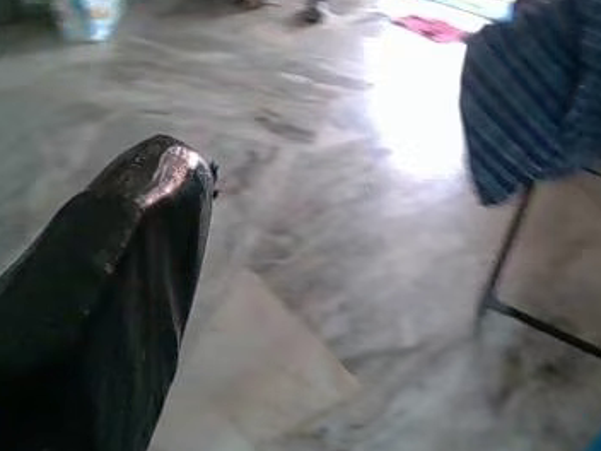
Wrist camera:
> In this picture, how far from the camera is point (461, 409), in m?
1.099m.
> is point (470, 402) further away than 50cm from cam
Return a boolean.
True
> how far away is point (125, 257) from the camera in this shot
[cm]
7.2cm.
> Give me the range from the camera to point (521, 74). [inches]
24.1in.
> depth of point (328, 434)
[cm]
103.7cm.
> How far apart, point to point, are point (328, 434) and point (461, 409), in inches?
8.7in.
